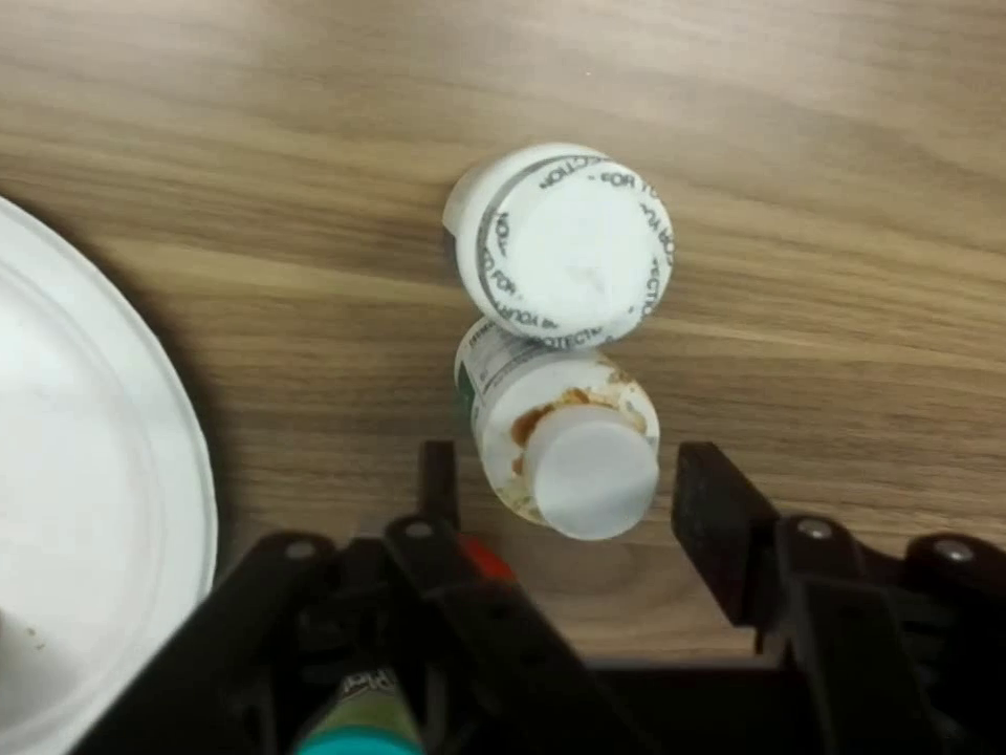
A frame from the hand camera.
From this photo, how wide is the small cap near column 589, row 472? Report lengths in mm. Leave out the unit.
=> 28
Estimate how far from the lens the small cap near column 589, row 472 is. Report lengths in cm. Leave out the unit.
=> 16
